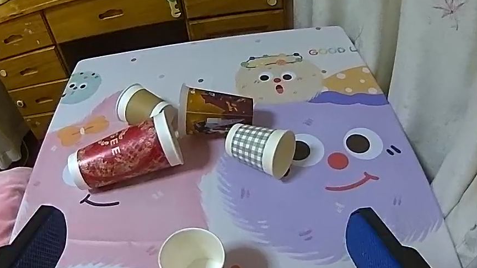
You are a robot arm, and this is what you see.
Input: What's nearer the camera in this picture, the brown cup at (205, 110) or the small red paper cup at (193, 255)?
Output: The small red paper cup sits closer.
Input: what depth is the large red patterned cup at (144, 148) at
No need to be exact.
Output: It's about 62 centimetres away.
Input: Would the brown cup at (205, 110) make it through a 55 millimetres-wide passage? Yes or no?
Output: No
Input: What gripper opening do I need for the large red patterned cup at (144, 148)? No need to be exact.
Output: About 9 centimetres.
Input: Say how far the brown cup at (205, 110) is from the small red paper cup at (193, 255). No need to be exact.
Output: It's about 28 centimetres.
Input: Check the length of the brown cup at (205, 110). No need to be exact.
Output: 15 centimetres end to end.
